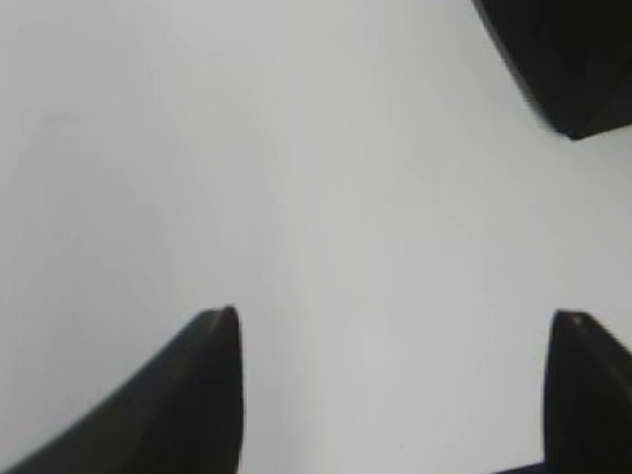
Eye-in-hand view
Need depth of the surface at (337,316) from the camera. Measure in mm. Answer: 370
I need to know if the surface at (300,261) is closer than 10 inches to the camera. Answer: No.
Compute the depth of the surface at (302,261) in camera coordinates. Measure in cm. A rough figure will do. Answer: 38
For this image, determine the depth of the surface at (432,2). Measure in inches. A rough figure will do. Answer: 17
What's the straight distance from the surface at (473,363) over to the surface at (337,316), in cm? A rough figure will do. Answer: 7
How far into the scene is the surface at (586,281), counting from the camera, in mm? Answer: 378
